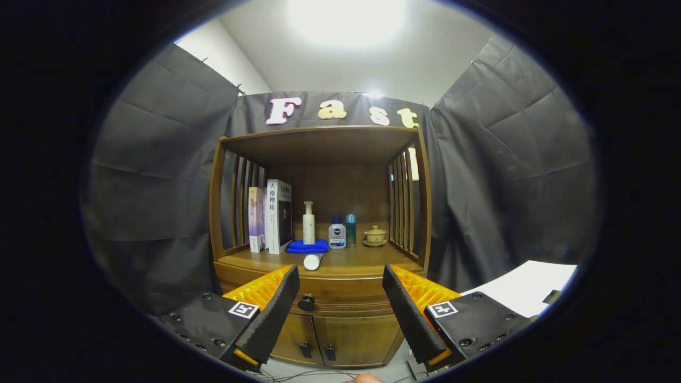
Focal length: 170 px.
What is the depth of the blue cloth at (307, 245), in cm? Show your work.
Physical span: about 13.4 cm
Edges: (287, 247), (327, 245)
Apparent span = sqrt((327 - 287)^2 + (247 - 245)^2) = 40 px
Depth = focal length * physical span / apparent span = 170 * 13.4 / 40 = 57.0 cm
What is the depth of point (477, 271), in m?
0.692
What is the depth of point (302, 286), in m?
0.343
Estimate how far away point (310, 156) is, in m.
0.602
